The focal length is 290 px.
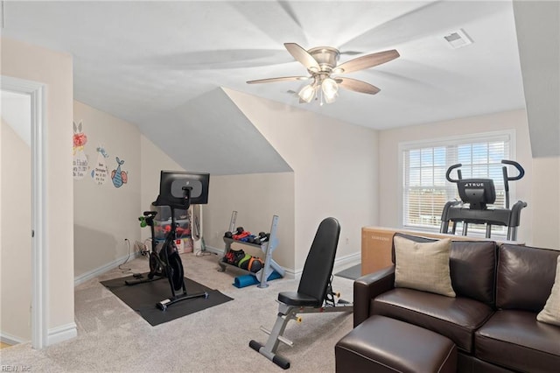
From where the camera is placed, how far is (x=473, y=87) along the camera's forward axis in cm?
339

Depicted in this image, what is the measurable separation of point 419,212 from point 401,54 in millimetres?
3773

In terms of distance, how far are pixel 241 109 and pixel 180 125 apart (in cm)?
143

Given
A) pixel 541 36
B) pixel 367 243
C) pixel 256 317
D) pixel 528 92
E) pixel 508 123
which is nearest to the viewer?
pixel 541 36

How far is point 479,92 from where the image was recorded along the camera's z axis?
11.8 ft

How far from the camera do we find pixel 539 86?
2.08m

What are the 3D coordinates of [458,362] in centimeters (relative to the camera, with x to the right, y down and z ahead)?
(114, 112, 187)

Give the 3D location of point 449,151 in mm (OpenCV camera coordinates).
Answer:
(2987, -625, 5164)

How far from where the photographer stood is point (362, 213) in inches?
218

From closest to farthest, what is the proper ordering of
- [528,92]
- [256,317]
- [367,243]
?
[528,92], [256,317], [367,243]

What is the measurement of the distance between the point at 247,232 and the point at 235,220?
62 centimetres

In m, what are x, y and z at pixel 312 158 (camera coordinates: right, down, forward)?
(0.51, -0.43, 4.52)

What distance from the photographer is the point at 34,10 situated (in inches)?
74.4

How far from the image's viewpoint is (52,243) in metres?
2.39

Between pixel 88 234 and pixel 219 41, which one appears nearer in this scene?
pixel 219 41

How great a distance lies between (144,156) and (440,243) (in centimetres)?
496

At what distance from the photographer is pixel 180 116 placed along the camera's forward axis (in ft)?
14.2

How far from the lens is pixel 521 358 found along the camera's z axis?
1616 millimetres

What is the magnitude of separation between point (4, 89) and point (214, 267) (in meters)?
3.37

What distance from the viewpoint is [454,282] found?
7.75 feet

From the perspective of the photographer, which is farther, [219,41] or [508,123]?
[508,123]

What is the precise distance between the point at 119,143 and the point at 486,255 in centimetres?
506

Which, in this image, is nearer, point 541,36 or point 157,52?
point 541,36
